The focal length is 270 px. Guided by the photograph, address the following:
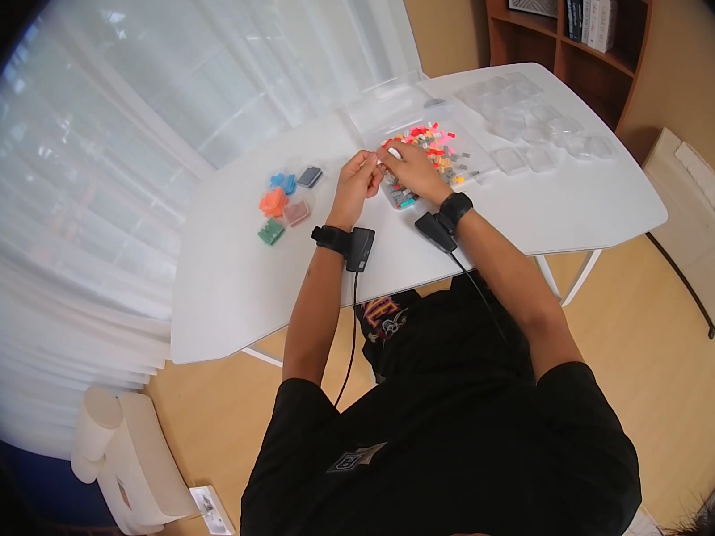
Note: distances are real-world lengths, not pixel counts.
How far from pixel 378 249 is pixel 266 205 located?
0.876 ft

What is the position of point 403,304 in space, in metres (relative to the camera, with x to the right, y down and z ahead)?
(0.102, 0.080, 0.598)

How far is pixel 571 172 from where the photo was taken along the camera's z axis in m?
0.379

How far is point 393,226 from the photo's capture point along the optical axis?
1.535ft

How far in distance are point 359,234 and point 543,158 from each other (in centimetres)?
38.5

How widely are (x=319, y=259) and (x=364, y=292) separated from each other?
0.296 ft

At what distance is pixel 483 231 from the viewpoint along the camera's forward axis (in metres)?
0.347

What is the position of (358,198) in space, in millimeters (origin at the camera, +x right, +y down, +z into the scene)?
(2, -110, 427)

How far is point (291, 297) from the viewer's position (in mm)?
506

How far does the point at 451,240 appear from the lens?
0.388 m

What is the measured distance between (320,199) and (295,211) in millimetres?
56

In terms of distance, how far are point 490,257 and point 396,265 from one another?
0.153m

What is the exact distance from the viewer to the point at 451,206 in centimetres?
36.0

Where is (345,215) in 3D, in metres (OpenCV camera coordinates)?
(-0.019, -0.082, 0.429)

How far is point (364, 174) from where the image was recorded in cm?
42.2

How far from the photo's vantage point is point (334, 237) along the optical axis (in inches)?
16.75

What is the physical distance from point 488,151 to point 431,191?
0.621 feet

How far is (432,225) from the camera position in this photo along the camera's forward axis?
393mm
